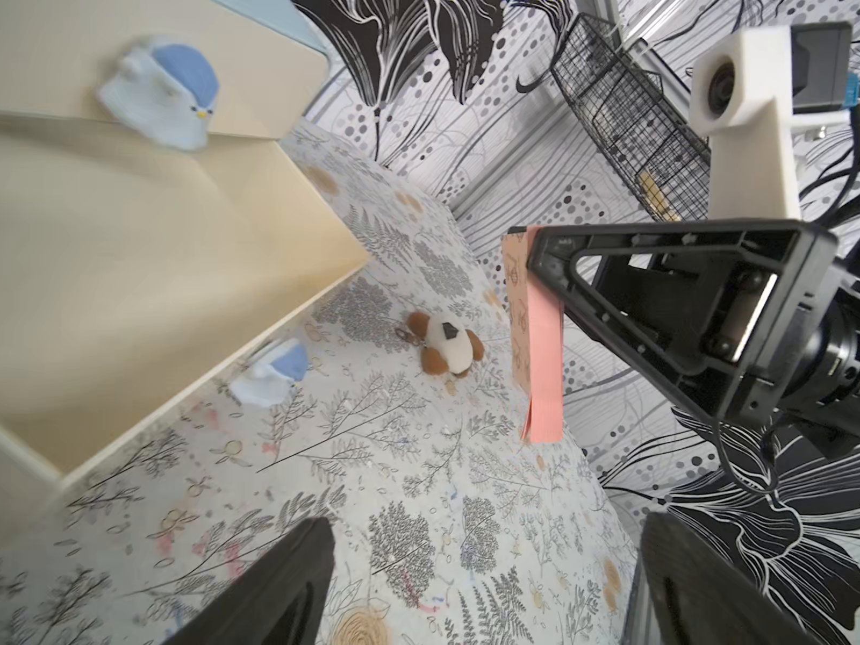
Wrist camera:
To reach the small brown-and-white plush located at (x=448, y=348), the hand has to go left.
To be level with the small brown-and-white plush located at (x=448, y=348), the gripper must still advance 11.4 inches.
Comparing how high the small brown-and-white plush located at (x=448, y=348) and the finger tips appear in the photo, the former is higher.
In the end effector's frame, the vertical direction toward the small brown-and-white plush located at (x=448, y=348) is down.
